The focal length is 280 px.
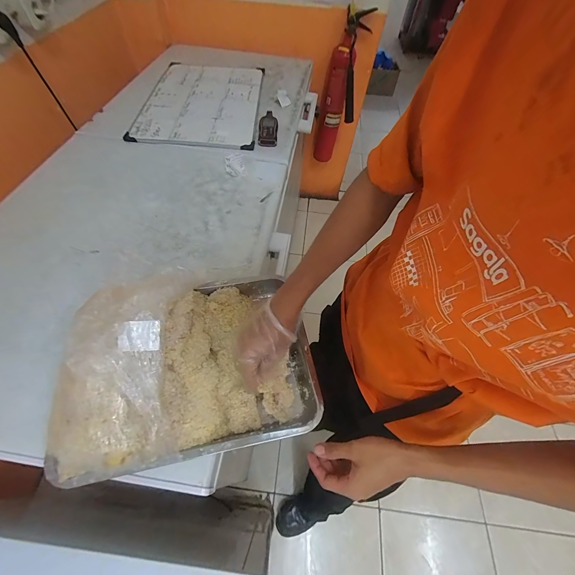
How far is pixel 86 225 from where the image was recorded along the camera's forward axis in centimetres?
64.9

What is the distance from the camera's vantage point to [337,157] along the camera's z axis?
1.829 meters

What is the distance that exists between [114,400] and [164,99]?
102.5 centimetres

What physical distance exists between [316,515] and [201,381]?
896mm

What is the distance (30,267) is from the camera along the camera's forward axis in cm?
57.6

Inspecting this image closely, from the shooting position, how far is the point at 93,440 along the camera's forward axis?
34.2 cm

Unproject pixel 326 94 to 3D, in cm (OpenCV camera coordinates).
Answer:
(20.0, -99.0, 143.9)

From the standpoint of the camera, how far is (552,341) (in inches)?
7.86

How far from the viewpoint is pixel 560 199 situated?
176 millimetres

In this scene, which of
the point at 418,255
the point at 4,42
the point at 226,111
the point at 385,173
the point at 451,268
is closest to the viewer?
the point at 451,268

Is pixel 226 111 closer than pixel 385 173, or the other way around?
pixel 385 173

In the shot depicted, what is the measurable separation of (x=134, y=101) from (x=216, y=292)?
2.715 feet

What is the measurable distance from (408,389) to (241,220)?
527 mm

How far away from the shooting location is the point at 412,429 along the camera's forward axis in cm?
46.0

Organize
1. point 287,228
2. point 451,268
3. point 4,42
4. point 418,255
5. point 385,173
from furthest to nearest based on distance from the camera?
point 287,228, point 4,42, point 385,173, point 418,255, point 451,268

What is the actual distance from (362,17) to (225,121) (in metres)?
0.778

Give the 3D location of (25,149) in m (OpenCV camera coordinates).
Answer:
(-0.904, -0.479, 0.969)

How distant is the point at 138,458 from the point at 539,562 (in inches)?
56.18

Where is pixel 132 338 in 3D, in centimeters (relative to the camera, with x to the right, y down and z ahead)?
(-20.4, 6.8, 37.0)

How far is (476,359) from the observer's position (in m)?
0.262

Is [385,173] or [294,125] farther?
[294,125]

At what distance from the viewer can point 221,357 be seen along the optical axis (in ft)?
1.575

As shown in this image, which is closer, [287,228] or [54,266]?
[54,266]
